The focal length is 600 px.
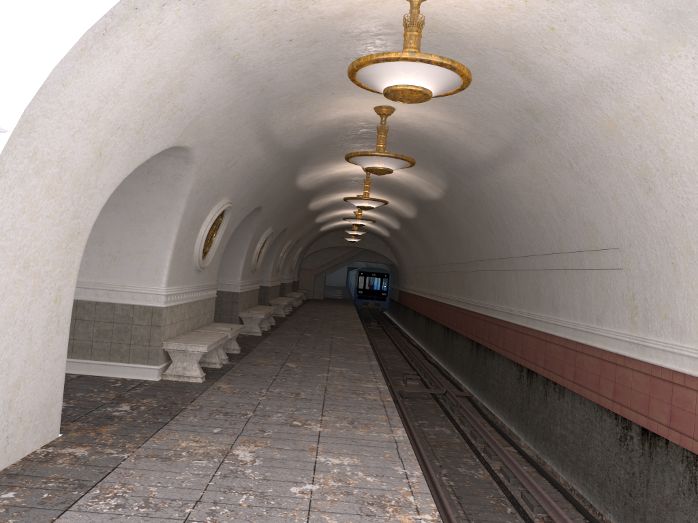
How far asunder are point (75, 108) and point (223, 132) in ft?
9.86

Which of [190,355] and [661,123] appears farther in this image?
[190,355]

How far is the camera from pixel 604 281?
735 cm

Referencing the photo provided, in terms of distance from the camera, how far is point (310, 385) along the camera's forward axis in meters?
8.54

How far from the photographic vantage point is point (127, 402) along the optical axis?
21.9 ft

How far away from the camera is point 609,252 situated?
7.10 meters

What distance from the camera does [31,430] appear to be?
4.74 m

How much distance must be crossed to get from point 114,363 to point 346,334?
8837 mm

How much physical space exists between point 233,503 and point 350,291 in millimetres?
47185

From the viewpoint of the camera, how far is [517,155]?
8.13 metres

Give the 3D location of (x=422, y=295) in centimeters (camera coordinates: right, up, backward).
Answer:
(288, -134, -2354)

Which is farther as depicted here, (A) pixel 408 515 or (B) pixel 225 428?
(B) pixel 225 428

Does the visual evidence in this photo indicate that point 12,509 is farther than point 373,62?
No

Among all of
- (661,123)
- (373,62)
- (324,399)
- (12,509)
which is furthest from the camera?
(324,399)

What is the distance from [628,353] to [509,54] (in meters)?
3.52

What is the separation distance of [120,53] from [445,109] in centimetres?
487

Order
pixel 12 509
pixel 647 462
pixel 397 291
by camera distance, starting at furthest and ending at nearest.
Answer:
pixel 397 291 → pixel 647 462 → pixel 12 509

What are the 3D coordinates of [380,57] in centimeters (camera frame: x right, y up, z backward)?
(24, 152, -449)

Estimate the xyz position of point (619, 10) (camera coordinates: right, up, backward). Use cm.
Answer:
(193, 179, -432)

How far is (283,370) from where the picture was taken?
9649 mm

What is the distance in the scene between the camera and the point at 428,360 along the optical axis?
1965 centimetres

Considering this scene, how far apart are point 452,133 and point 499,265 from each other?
3942 mm

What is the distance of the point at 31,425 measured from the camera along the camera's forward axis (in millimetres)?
4742
